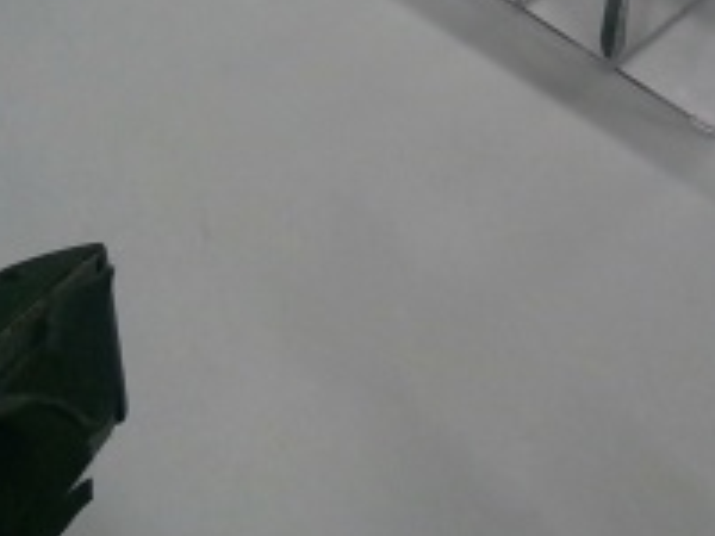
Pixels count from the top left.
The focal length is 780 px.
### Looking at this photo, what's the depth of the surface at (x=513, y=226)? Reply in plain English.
The surface at (x=513, y=226) has a depth from the camera of 0.218 m.

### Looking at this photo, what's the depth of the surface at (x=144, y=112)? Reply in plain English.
The surface at (x=144, y=112) has a depth from the camera of 0.261 m.

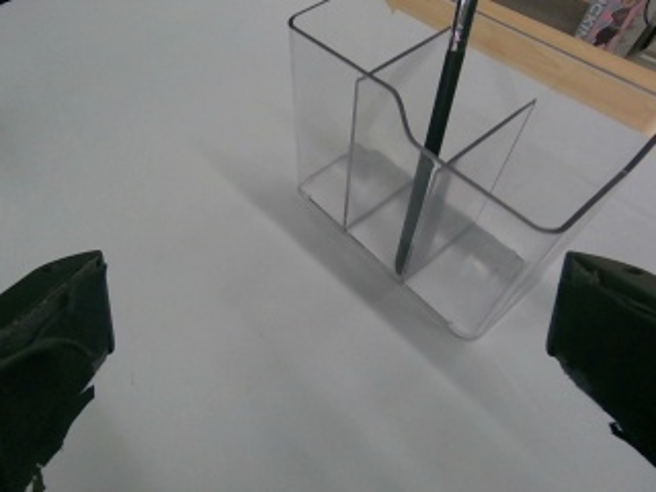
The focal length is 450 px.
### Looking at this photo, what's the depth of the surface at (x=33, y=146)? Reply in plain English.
The surface at (x=33, y=146) has a depth from the camera of 0.275 m.

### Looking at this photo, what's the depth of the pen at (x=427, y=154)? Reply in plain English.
The pen at (x=427, y=154) has a depth from the camera of 0.156 m.

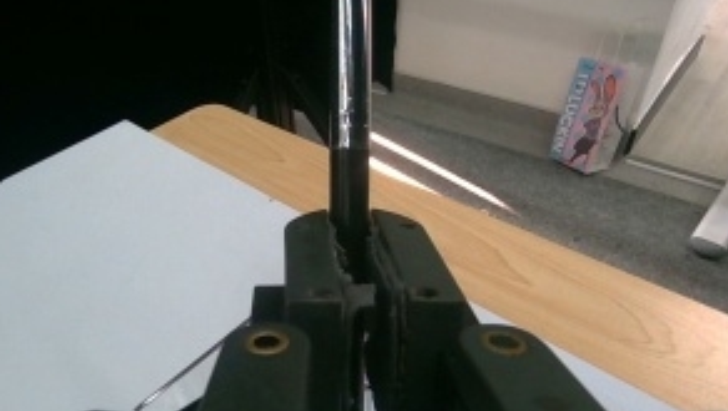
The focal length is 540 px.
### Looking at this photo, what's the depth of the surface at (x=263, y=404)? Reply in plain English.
The surface at (x=263, y=404) has a depth from the camera of 0.059 m.

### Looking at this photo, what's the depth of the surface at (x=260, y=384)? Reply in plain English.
The surface at (x=260, y=384) has a depth from the camera of 0.062 m.

